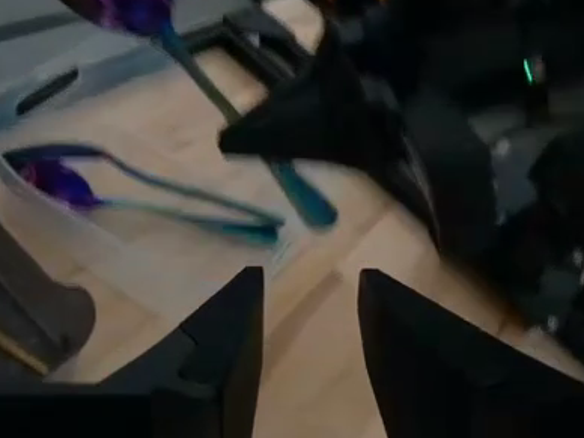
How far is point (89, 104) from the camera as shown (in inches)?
15.62

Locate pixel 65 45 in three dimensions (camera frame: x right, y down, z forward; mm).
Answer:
(-772, -589, 1610)

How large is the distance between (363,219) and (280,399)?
188 millimetres

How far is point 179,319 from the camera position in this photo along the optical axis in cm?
32.7

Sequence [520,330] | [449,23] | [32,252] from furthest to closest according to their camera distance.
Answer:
[520,330]
[32,252]
[449,23]

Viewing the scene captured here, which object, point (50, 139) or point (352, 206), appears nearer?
point (50, 139)

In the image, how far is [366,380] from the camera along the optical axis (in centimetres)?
35.6

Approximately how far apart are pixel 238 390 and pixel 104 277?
0.911 feet

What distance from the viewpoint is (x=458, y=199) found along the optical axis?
0.163 meters

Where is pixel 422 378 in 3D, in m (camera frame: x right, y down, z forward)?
(0.020, 0.024, 0.075)

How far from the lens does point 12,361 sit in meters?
0.271

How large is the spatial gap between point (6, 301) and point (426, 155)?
0.261 metres

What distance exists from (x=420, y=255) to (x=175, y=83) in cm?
27.9

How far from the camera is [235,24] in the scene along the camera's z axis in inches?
20.01

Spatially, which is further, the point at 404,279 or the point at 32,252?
the point at 404,279

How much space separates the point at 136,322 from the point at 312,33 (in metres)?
0.402

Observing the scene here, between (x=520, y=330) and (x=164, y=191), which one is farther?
(x=520, y=330)

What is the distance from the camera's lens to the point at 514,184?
462 mm

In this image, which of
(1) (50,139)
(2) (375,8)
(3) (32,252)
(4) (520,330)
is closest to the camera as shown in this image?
(2) (375,8)

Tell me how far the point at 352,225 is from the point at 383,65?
9.61 inches

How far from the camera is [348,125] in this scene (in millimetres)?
222

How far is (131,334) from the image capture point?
308mm

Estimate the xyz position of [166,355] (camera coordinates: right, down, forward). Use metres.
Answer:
(-0.017, 0.018, 0.065)
